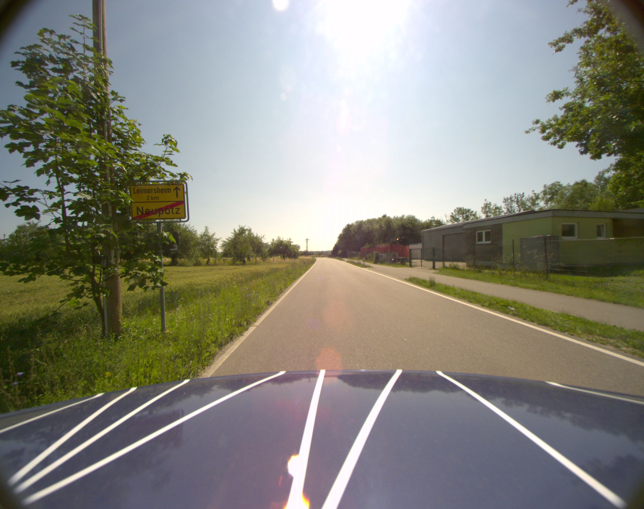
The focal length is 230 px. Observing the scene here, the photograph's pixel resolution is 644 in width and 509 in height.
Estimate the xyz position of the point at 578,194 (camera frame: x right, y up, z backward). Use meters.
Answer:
(41.31, 10.13, -36.69)

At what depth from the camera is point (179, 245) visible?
3443cm

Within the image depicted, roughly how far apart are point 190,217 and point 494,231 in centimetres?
2133

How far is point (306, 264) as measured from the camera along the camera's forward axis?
89.5 ft

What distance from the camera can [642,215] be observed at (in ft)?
52.4

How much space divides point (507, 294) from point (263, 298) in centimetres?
887

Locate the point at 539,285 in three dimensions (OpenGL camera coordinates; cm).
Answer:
(899, -118, -941)

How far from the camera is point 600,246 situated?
15211 mm

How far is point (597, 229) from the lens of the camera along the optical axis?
1572cm

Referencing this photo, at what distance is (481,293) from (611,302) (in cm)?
312

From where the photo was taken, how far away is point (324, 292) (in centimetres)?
1012

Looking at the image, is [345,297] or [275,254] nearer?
[345,297]

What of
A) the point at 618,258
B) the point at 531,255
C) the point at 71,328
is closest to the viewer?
the point at 71,328

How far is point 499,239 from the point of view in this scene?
17.6 metres

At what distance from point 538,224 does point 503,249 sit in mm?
2814

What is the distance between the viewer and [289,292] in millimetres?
10365

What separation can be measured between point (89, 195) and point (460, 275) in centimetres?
1673

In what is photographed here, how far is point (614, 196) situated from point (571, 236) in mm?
8227

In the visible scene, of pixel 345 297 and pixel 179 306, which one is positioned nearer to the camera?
pixel 179 306

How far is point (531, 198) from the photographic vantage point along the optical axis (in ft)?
188

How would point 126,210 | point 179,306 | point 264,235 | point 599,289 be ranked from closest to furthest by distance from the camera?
point 126,210 < point 179,306 < point 599,289 < point 264,235

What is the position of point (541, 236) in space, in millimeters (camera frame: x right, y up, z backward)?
(13607, 1260, -14110)

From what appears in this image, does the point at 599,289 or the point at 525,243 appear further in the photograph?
the point at 525,243
